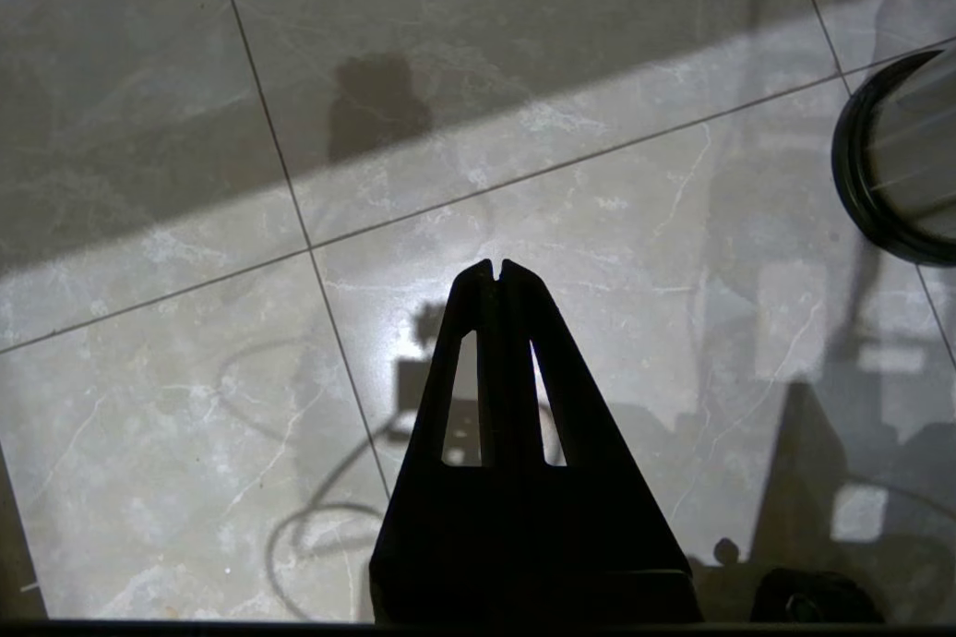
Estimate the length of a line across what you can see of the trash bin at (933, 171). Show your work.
Actual size: about 21.1 cm
Edges: (933, 51), (933, 264)
Apparent size = 264 - 51 = 213 px
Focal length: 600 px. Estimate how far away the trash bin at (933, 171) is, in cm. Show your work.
Depth = focal length * actual size / apparent size = 600 * 21.1 / 213 = 59.4 cm
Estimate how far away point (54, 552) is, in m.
0.631
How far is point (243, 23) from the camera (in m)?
0.671
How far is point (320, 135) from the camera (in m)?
0.660
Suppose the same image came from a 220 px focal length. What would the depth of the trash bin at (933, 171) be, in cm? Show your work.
Depth = focal length * actual size / apparent size = 220 * 21.1 / 213 = 21.8 cm
